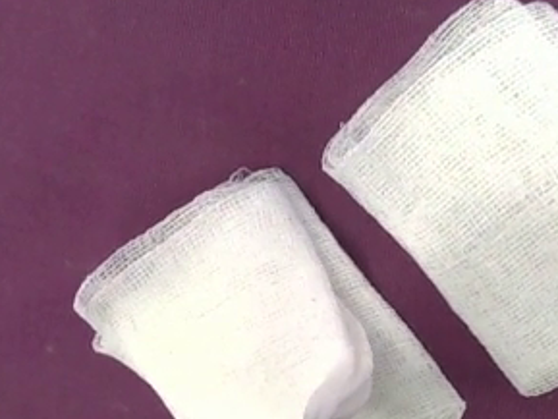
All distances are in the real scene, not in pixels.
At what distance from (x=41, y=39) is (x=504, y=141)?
0.337ft

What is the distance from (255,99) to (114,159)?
38 mm

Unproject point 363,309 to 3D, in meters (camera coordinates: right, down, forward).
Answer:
(0.018, 0.021, 0.156)

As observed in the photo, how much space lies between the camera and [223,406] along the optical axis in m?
0.16

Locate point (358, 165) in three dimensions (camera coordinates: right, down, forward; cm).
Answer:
(1.6, -0.8, 14.7)

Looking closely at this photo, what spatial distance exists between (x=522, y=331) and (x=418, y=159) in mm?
40

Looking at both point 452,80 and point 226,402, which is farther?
point 226,402

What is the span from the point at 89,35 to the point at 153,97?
0.75 inches

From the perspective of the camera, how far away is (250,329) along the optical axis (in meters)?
0.16

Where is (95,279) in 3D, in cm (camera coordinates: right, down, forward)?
(-4.1, 1.6, 17.4)

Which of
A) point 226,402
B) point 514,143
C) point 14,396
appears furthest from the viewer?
point 14,396

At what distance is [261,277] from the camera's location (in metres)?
0.16

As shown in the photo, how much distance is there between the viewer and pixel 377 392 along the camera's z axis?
0.16 m

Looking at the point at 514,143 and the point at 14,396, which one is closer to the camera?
the point at 514,143

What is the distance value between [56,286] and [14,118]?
0.04 m

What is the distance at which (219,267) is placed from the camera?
0.16 meters

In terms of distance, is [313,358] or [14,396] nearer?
[313,358]

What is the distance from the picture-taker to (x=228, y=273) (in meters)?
0.16

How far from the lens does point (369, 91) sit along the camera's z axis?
0.15m

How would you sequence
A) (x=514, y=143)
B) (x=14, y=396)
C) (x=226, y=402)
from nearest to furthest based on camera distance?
(x=514, y=143) → (x=226, y=402) → (x=14, y=396)

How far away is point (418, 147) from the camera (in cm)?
14.3

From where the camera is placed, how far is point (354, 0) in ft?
0.47

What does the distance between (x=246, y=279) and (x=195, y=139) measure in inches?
1.24
